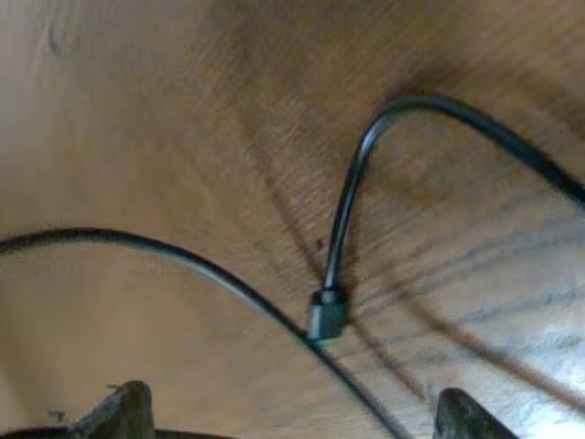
**Question:** Please tell me the depth of pixel (561, 81) as seen from the camera.
**Answer:** about 10 cm

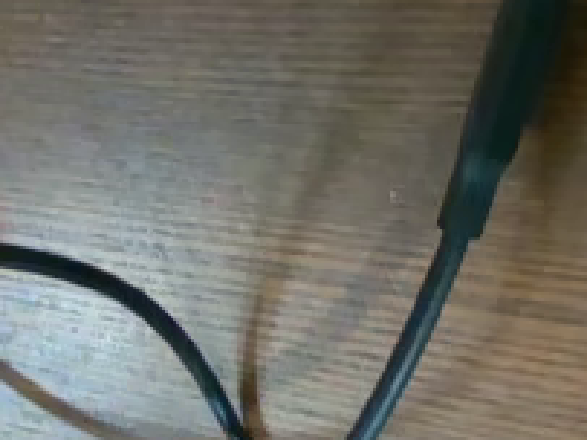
**Question:** Please tell me the depth of pixel (200, 438) as seen from the camera.
**Answer:** about 18 cm

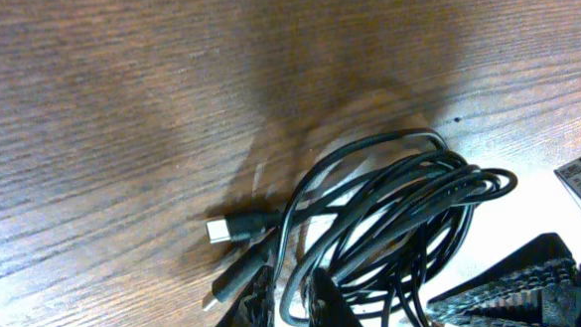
**Question:** Please tell me the depth of pixel (277, 135) as seen from the camera.
**Answer:** about 12 cm

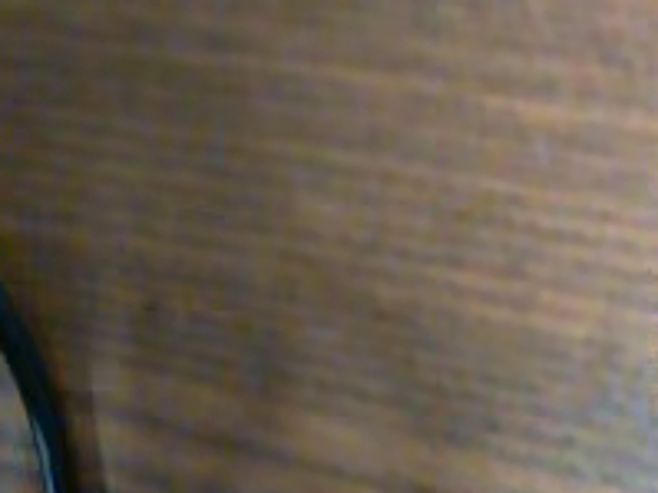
**Question:** Please tell me the depth of pixel (150, 87) as seen from the camera.
**Answer:** about 11 cm

